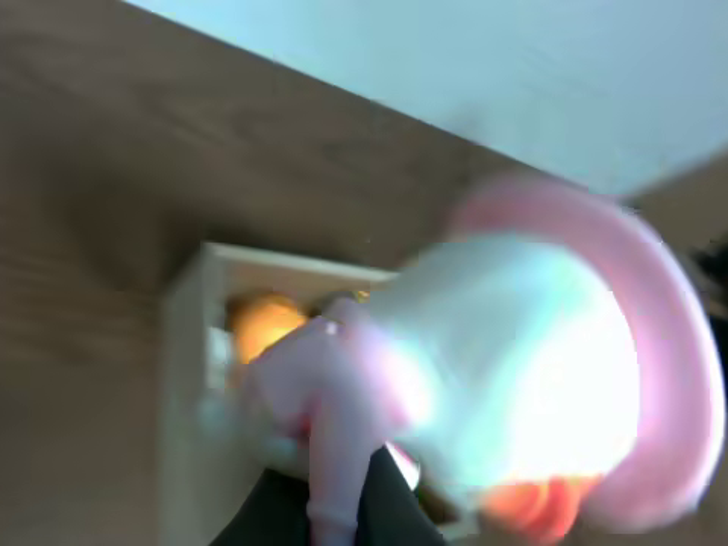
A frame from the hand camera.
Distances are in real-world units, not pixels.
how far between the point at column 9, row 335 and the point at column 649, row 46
74.4 cm
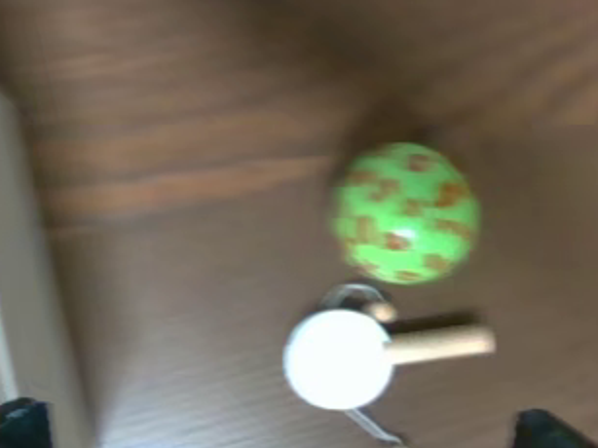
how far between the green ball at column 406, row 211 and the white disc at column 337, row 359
9.5 cm
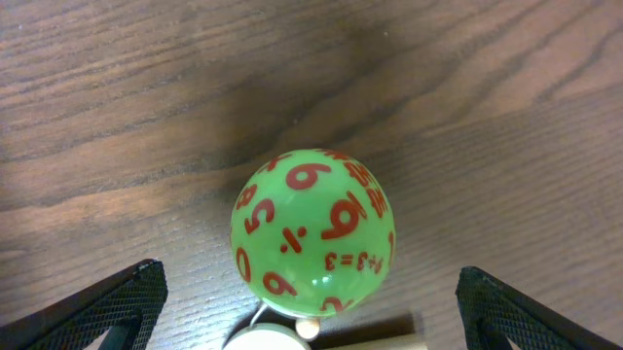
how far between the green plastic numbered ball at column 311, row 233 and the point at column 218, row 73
11.4 cm
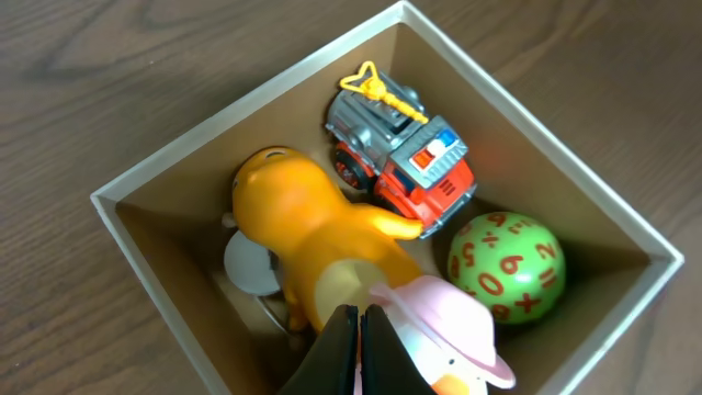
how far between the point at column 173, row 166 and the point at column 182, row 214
4.5 cm
